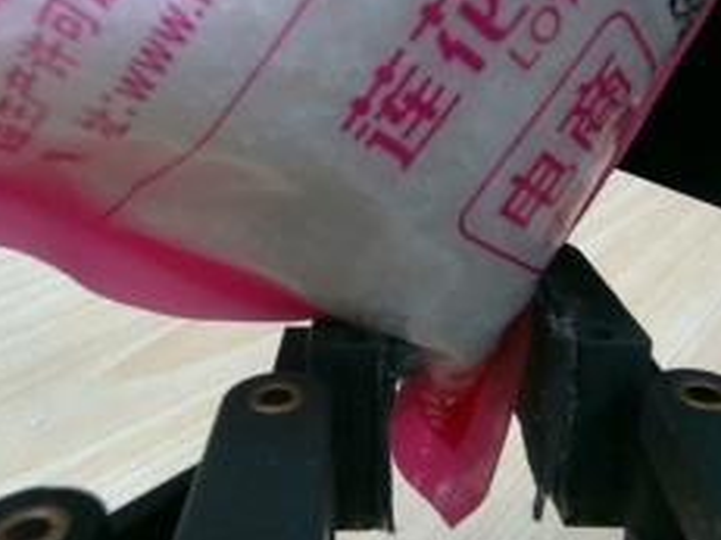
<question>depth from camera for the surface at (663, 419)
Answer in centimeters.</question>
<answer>7</answer>
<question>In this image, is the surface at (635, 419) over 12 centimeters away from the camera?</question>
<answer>No</answer>
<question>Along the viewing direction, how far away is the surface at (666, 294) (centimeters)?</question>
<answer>26</answer>
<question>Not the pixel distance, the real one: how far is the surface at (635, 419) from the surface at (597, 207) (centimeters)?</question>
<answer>25</answer>
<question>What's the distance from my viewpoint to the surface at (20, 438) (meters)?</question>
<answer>0.18</answer>
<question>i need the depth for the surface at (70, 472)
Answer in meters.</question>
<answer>0.17</answer>
